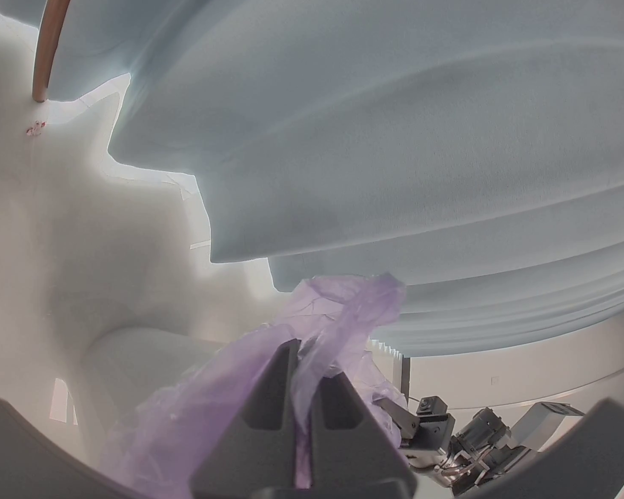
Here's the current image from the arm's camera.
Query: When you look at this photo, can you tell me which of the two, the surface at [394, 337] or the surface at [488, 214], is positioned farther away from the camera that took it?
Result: Between the surface at [488, 214] and the surface at [394, 337], the one that lies farther from the camera is the surface at [394, 337].
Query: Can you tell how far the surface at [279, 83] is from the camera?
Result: Along the camera's viewing axis, the surface at [279, 83] is 16.4 cm out.
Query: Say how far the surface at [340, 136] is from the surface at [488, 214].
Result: In the real scene, the surface at [340, 136] and the surface at [488, 214] are separated by 16.8 cm, point to point.
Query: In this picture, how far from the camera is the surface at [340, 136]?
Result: In this image, the depth of the surface at [340, 136] is roughly 21.7 cm.
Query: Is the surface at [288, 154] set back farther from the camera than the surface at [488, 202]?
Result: Yes.
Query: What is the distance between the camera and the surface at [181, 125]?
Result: Seen from the camera, the surface at [181, 125] lies at a depth of 18.5 cm.
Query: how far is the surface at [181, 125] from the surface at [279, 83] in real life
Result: The actual distance between the surface at [279, 83] and the surface at [181, 125] is close to 11.2 cm.
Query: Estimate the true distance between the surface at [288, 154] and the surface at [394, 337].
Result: A straight line from the surface at [288, 154] to the surface at [394, 337] would be 103.1 cm long.
